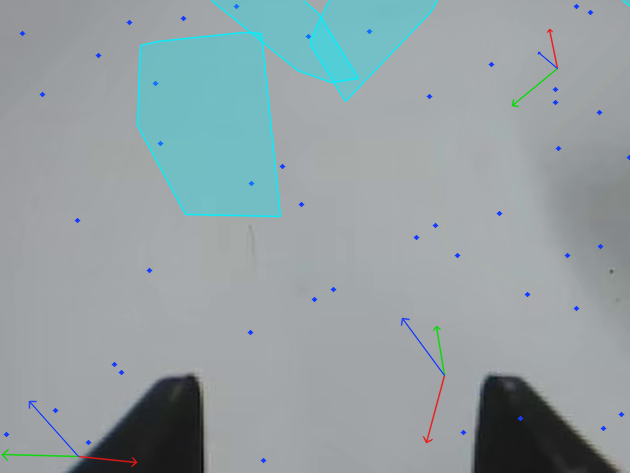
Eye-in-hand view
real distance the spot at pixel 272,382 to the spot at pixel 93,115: 240 mm.
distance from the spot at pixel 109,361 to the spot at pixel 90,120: 192 mm.
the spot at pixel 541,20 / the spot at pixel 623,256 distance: 222 mm.
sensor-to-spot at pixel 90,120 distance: 564 mm.
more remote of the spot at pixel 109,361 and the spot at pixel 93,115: The spot at pixel 93,115.
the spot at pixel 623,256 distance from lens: 470 mm.
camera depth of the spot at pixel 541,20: 619 mm.
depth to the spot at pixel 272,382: 424 mm.
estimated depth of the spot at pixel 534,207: 496 mm.
